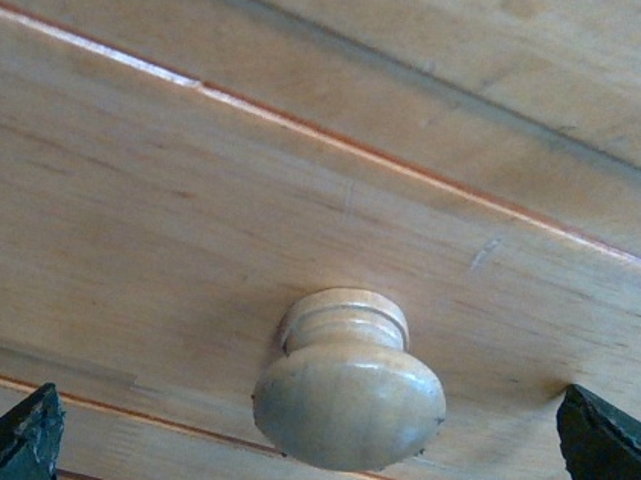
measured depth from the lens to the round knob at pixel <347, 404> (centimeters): 7.8
